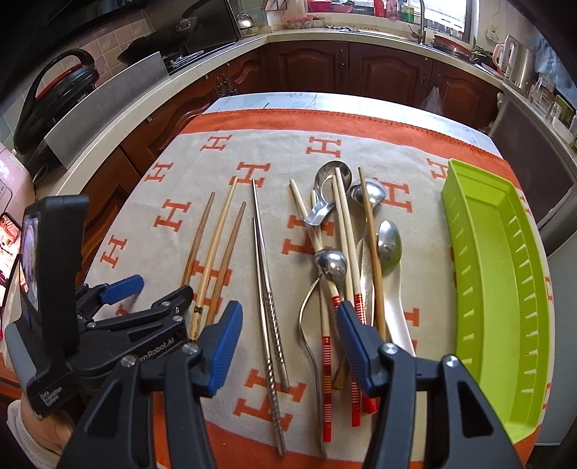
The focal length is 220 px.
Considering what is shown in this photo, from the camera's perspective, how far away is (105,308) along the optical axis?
0.195 metres

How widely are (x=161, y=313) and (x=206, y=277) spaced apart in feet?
0.232

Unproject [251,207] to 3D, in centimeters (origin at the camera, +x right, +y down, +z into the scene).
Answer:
(-4.1, -4.5, 23.8)

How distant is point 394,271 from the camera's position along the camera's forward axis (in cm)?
17.1

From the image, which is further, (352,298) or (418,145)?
(418,145)

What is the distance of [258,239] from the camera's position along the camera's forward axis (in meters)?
0.213

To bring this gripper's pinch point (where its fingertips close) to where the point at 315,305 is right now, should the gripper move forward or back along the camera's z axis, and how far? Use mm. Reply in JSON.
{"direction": "forward", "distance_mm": 50}

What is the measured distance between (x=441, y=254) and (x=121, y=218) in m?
0.421

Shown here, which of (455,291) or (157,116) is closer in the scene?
(455,291)

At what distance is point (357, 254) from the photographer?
0.181 metres

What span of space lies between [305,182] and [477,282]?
0.681 ft

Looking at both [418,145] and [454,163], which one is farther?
[418,145]

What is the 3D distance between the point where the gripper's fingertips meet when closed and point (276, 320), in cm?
5.2

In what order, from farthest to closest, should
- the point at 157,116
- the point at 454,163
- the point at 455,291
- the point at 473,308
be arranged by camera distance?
the point at 157,116
the point at 454,163
the point at 455,291
the point at 473,308

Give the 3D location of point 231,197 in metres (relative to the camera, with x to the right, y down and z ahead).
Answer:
(-0.068, -0.060, 0.248)

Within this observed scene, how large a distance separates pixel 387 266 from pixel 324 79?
971 millimetres

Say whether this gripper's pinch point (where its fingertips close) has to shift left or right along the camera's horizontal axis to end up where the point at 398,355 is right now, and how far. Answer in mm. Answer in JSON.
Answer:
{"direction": "right", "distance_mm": 41}

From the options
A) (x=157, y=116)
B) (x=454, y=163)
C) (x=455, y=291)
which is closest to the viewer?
(x=455, y=291)

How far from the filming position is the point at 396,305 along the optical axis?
157 millimetres

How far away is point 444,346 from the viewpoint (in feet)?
0.475

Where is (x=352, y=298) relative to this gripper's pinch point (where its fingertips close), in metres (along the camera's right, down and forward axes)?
(0.047, 0.001, 0.031)

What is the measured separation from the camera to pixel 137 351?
92 millimetres

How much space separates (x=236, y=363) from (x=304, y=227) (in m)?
0.141

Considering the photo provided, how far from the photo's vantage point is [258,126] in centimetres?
32.6

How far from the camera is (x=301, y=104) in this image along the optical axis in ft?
1.177

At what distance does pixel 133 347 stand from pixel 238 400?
99 millimetres

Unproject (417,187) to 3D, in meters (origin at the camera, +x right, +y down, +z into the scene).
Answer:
(0.156, -0.075, 0.230)
